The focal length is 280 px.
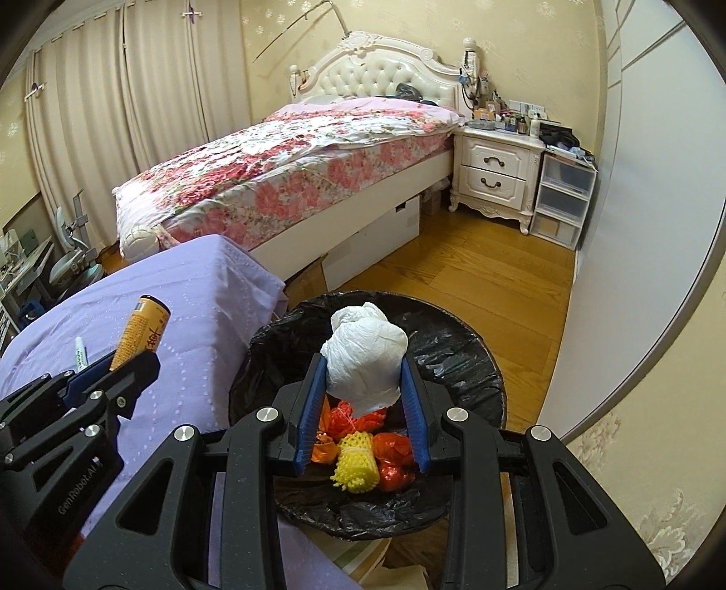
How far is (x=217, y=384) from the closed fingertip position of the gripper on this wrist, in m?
0.137

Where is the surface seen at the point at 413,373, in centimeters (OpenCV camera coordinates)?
(1.9, 3.1, 10.2)

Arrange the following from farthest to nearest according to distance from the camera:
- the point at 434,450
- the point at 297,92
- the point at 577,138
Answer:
the point at 297,92
the point at 577,138
the point at 434,450

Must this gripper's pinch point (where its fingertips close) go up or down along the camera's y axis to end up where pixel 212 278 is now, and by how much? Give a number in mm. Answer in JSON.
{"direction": "up", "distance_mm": 53}

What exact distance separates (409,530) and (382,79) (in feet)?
7.876

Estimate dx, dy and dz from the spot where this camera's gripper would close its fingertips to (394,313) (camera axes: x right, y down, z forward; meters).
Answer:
(0.036, -0.011, 0.219)

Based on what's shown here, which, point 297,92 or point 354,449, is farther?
point 297,92

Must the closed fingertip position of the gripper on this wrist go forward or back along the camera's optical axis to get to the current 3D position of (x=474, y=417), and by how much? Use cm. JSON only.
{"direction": "back", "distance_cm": 5.5}

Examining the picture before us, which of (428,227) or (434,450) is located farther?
(428,227)

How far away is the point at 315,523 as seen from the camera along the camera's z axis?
156 mm

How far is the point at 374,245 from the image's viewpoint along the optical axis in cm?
127.3

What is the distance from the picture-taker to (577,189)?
113.3cm

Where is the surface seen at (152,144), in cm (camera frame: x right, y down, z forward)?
(-205.0, -143.9, 183.0)

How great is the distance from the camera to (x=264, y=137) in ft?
3.970

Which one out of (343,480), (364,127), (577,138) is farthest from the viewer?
(577,138)

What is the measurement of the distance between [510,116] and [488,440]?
6.349 ft

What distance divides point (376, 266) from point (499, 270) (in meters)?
0.598

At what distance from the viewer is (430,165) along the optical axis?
1356 mm

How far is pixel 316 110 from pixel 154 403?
222.8cm

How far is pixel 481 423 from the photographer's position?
0.071 metres

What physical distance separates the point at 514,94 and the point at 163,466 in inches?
82.97

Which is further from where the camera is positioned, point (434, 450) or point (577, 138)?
point (577, 138)

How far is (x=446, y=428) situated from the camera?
0.241 feet

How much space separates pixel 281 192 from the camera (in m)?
0.755

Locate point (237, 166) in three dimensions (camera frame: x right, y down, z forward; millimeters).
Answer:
(-370, -368, 695)

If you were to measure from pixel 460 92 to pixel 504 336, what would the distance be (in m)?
1.611

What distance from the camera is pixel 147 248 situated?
1.520 ft
